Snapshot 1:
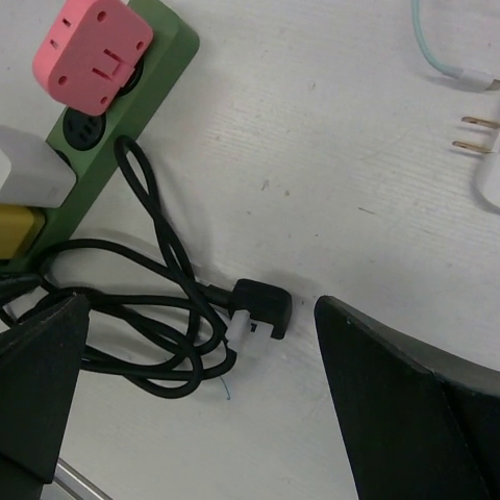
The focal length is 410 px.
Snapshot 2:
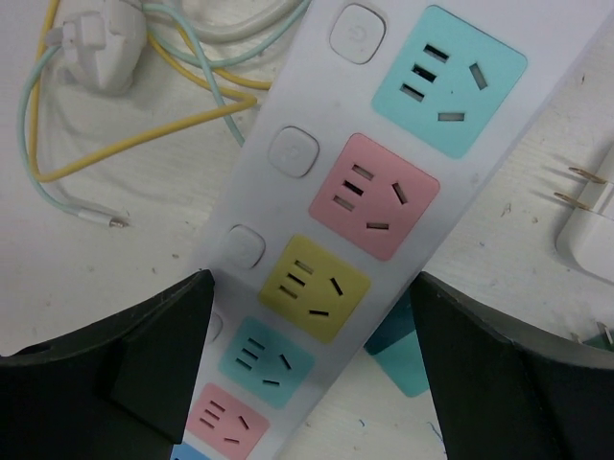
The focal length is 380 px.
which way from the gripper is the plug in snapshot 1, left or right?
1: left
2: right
1
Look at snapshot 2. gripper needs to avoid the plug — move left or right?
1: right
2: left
2
